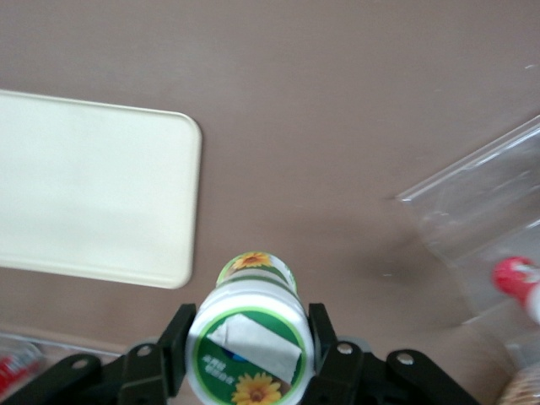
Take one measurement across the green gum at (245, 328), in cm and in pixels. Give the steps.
Actual size ≈ 4.8 cm
Edges: (190, 328), (309, 328)
Size in pixels = 309 - 190 = 119 px
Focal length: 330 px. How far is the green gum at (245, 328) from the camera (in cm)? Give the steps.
Distance from the camera = focal length * actual size / size in pixels = 330 * 4.8 / 119 = 13.3 cm
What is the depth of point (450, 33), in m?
0.436
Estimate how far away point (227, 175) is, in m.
0.481
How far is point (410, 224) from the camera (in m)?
0.487
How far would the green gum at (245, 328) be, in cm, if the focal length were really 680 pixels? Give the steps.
Distance from the camera = focal length * actual size / size in pixels = 680 * 4.8 / 119 = 27.4 cm
